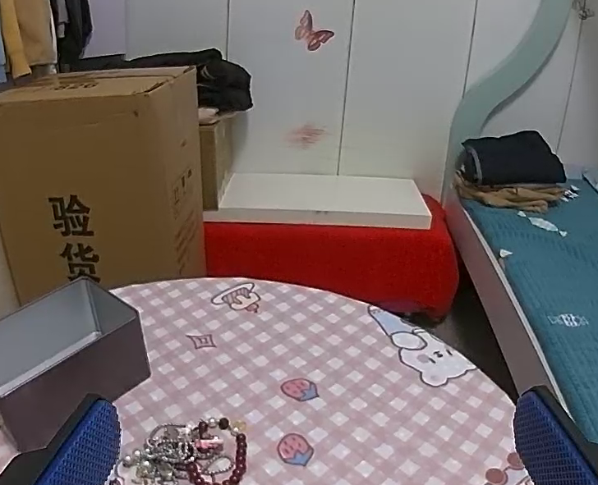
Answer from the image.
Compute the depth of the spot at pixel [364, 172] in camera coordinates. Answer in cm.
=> Approx. 177.7 centimetres
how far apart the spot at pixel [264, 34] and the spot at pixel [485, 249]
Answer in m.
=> Approx. 0.962 metres
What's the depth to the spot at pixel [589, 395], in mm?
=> Approx. 784 millimetres
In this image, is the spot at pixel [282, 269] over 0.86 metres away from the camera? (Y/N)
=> Y
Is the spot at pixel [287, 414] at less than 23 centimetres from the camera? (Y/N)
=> N
